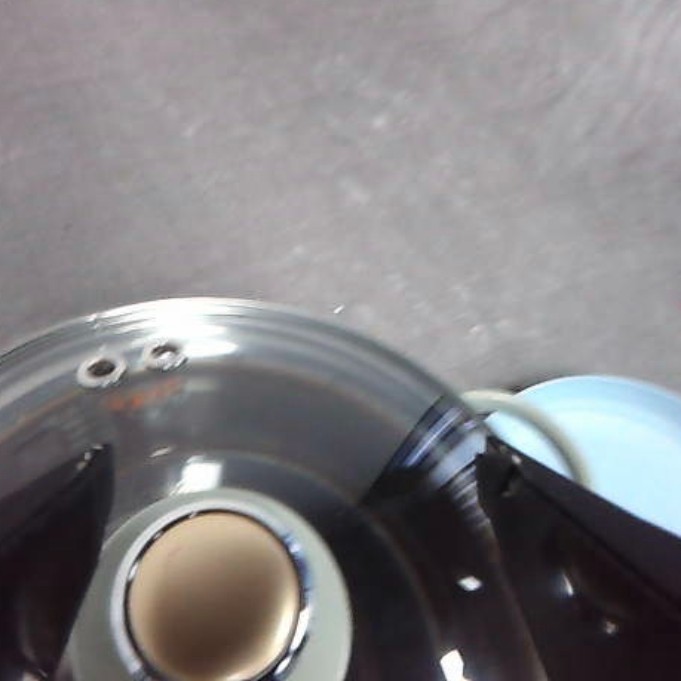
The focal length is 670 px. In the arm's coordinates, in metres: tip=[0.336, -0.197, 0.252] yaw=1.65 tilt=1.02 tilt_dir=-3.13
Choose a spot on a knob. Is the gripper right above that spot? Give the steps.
Knob: pixel (215, 600)
Where the gripper would land: (283, 573)
Offset right in the picture ≈ -0.015 m
Offset up in the picture ≈ -0.007 m
Picture right, in the arm's axes = (cos(yaw), sin(yaw)) = (cos(1.65), sin(1.65)) = (-0.079, 0.997)
Picture up, in the arm's axes = (-sin(yaw), cos(yaw)) = (-0.997, -0.079)
Move = offset right × picture right + offset up × picture up = -0.015 × (-0.079, 0.997) + (-0.007) × (-0.997, -0.079) = (0.008, -0.014) m
Goal = tip + move = (0.336, -0.197) + (0.008, -0.014) = (0.344, -0.211) m
Length of the move = √(0.008² + (-0.014)²) = 0.016 m
Lined up (within 0.02 m)? 0.016 < 0.02, so yes
